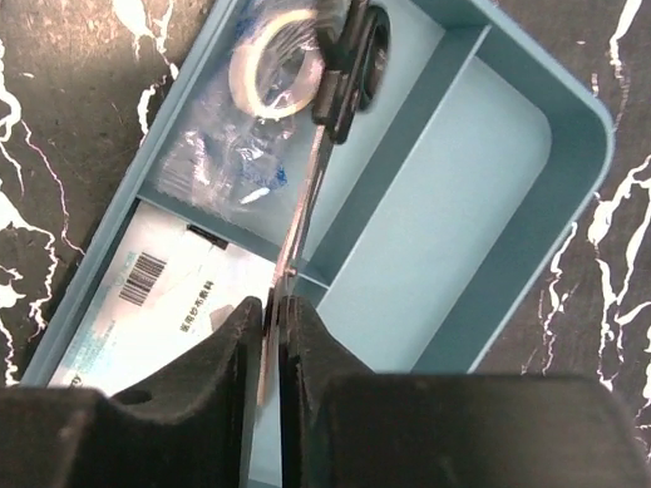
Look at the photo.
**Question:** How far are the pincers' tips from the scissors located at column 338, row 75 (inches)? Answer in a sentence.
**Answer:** I'd put it at 3.0 inches.

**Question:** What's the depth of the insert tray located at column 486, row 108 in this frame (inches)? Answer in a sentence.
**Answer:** It's 7.8 inches away.

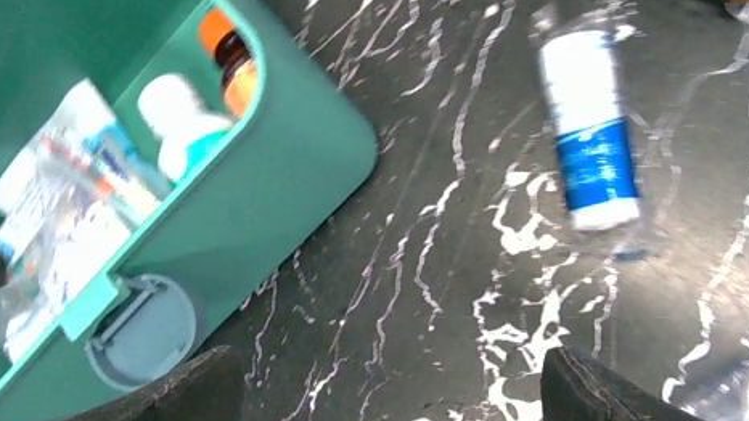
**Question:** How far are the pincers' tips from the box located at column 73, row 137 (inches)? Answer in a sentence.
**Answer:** I'd put it at 10.6 inches.

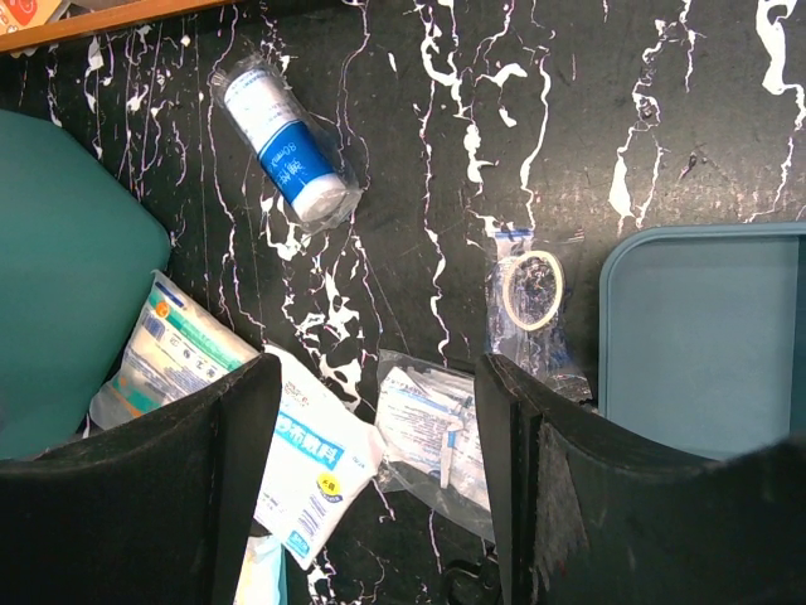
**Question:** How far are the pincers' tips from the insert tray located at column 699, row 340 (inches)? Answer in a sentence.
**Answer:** I'd put it at 6.1 inches.

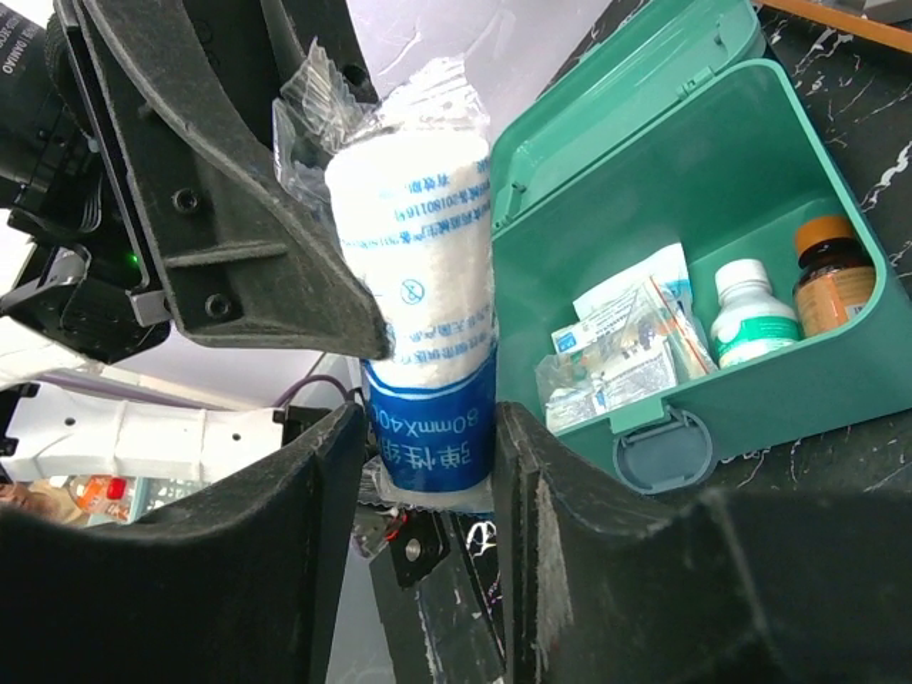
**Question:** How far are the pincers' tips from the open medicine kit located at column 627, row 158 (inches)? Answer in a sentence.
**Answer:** I'd put it at 9.5 inches.

